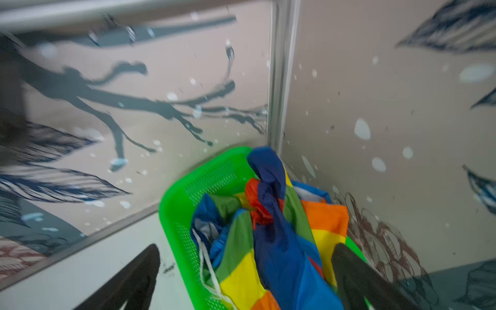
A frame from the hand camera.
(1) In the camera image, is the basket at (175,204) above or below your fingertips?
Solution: above
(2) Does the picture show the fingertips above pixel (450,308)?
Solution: yes
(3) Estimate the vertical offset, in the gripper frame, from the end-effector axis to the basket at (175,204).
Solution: down by 179 mm
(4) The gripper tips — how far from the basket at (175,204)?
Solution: 331 mm
